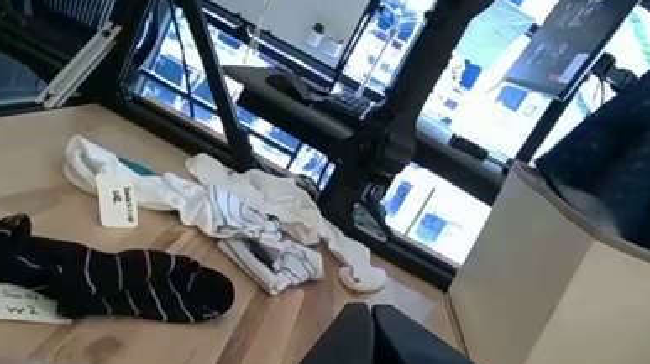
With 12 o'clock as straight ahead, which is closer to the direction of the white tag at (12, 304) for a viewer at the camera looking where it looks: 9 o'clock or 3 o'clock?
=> 9 o'clock
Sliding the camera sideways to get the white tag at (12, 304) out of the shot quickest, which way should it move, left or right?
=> Right
